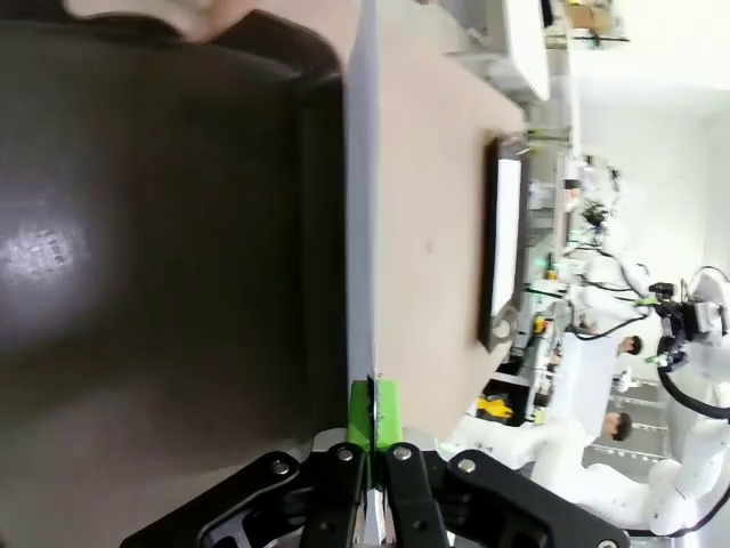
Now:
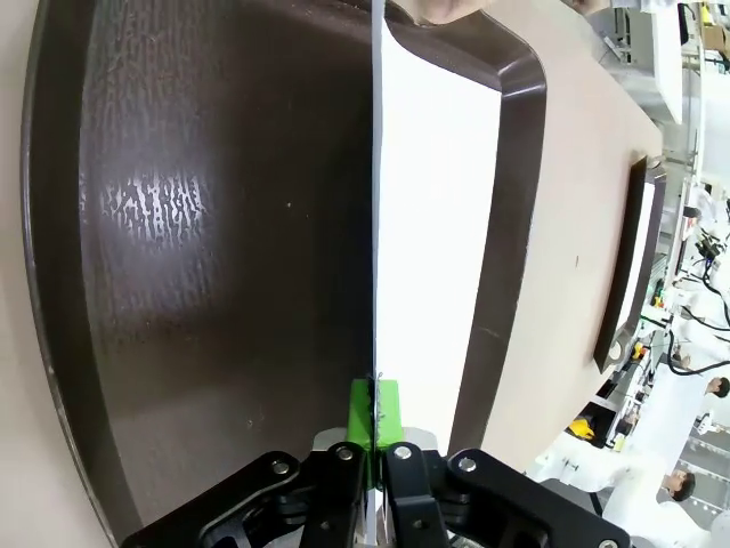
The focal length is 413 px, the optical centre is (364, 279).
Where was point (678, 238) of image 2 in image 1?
[559, 210]
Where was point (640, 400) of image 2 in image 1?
[552, 371]
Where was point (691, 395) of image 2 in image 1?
[603, 357]
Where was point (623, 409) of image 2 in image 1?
[536, 382]
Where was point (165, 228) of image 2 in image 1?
out of view
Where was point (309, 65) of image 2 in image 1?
[77, 97]
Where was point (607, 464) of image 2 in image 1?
[522, 440]
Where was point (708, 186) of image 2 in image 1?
[589, 157]
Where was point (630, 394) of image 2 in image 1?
[540, 367]
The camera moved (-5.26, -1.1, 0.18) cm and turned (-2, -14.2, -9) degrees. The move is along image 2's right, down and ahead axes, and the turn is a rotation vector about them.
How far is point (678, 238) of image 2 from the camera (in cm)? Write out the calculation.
Match in image 1: (559, 210)
Lens distortion: too large to triangulate
Depth ≈ 173.6 cm
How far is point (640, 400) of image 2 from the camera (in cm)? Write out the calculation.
Match in image 1: (552, 371)
Lens distortion: too large to triangulate
Depth ≈ 200.2 cm
